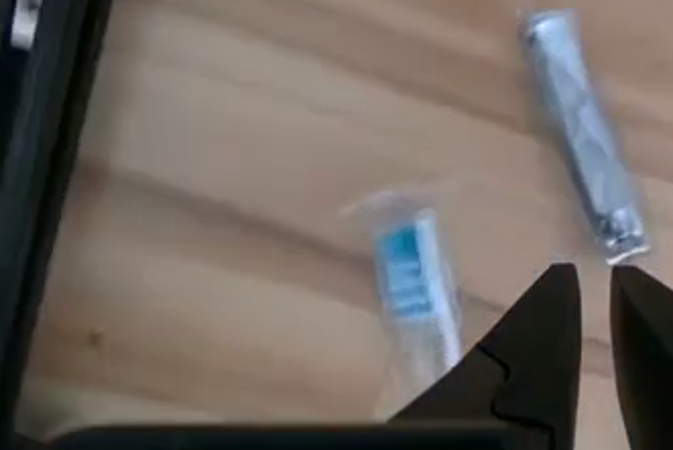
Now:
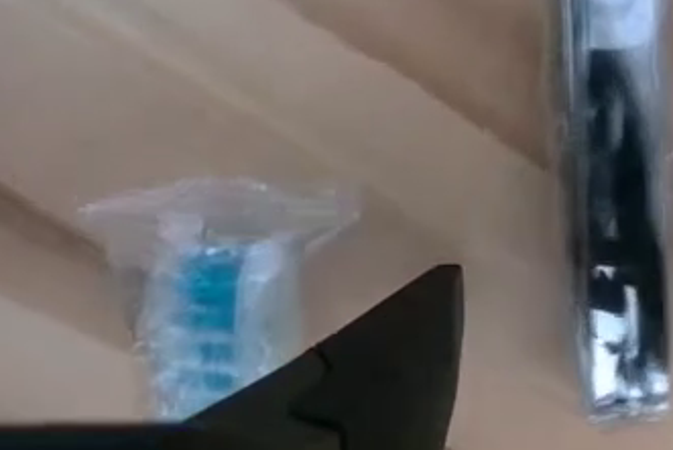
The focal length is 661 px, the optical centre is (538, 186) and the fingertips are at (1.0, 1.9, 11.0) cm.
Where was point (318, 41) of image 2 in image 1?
[408, 103]
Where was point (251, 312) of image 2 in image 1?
[427, 256]
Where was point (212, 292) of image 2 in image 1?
[406, 250]
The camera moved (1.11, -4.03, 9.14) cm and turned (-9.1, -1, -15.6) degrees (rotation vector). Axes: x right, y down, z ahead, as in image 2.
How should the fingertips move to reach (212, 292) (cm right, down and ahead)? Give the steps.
Match in image 1: (406, 250)
Lens distortion: small
Without the rotation = (406, 250) rotated by (9.1, 1, 15.6) degrees = (420, 110)
Disparity in x = 420 - 212 = 208 px
Pixels from centre = 420 - 538 = -118 px
Depth = (focal length * move right - pixels from centre * move ahead) / disparity = (661 * 1.11 - (-118) * 9.14) / 208 = (733.71 - (-1078.52)) / 208 = 1812.23 / 208 = 8.7 cm
Right of the camera = (x - centre x) * depth / focal length = (212 - 538) * 8.7 / 661 = -4.3 cm
Down from the camera = (y - centre y) * depth / focal length = (292 - 186) * 8.7 / 661 = 1.4 cm
Offset = (right, down, depth) - fingertips = (-4.3, 1.4, 8.7) - (1.0, 1.9, 11.0) = (-5.3, -0.5, -2.3) cm
Would the fingertips close on that exact spot? no
